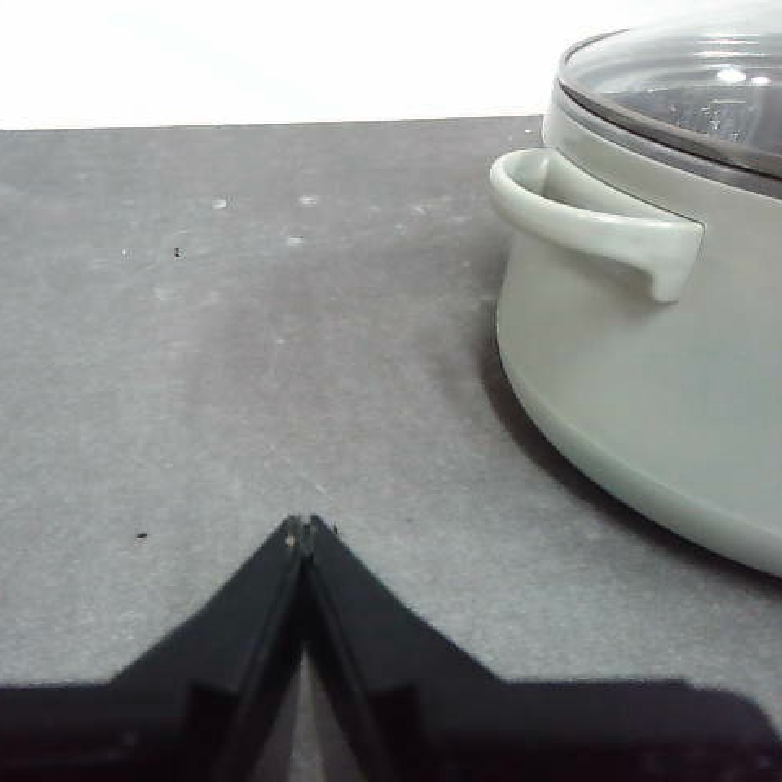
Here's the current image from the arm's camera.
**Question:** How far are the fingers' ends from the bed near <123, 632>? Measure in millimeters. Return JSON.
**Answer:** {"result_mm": null}

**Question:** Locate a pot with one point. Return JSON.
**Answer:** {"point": [681, 375]}

